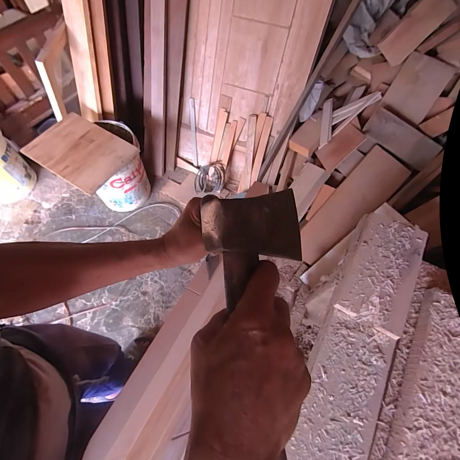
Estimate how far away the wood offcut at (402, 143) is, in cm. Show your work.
Endpoints: (370, 117), (431, 160)
True span ≈ 31.9 cm
Span in pixels = sqrt((431 - 370)^2 + (160 - 117)^2) = 75 px
Focal length ≈ 270 px
Depth = focal length * true span / span in pixels = 270 * 31.9 / 75 = 114.8 cm
